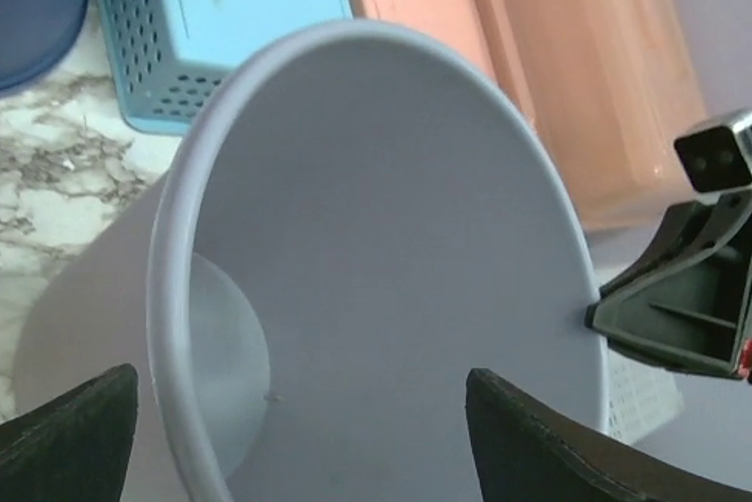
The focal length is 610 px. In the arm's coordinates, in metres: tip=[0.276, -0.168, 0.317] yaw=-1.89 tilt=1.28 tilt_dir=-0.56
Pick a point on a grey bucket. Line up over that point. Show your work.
Grey bucket: at (359, 234)
Where the gripper would land: (19, 455)
Error right in the picture ~ 0.130 m
Error up in the picture ~ 0.123 m
Picture right, in the arm's axes = (cos(yaw), sin(yaw)) = (cos(-1.89), sin(-1.89)) = (-0.314, -0.949)
Picture up, in the arm's axes = (-sin(yaw), cos(yaw)) = (0.949, -0.314)
Move = error right * picture right + error up * picture up = 0.130 * (-0.314, -0.949) + 0.123 * (0.949, -0.314) = (0.076, -0.162) m
Goal = tip + move = (0.276, -0.168) + (0.076, -0.162) = (0.352, -0.330) m
Distance to move = sqrt(0.076**2 + (-0.162)**2) = 0.179 m
Lined up to begin with (within 0.02 m)? 0.179 >= 0.02, so no
